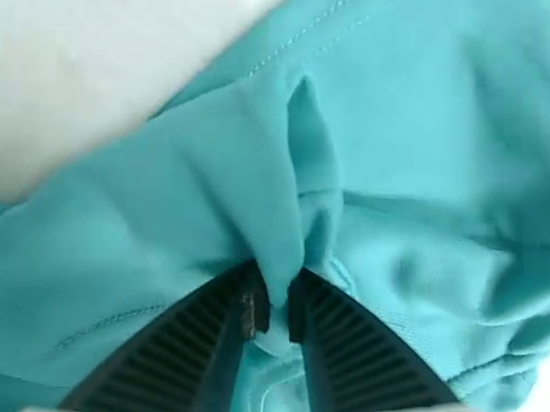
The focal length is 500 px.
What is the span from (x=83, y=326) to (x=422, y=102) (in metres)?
0.116

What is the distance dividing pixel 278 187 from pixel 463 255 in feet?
0.186

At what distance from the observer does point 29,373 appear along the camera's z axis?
6.21 inches

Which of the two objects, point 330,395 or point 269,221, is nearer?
point 330,395

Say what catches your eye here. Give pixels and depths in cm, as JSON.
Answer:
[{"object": "teal shirt", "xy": [400, 172], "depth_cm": 13.7}]

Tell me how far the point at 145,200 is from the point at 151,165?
0.010 metres

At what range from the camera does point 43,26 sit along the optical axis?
0.142 meters

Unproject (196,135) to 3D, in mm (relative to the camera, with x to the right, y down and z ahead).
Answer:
(-20, -18, 131)

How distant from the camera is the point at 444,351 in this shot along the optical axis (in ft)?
0.503

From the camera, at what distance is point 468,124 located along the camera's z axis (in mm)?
132

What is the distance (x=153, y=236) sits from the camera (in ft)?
0.472

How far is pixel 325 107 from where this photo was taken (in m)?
0.131

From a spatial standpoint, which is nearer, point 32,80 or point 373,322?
point 373,322

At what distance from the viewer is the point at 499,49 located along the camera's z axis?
0.123 metres

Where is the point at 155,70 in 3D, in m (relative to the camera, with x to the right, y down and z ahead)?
(-0.034, -0.038, 0.145)

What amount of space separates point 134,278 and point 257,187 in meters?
0.048

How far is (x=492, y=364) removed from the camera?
6.02 inches

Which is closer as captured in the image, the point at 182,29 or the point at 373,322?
the point at 373,322
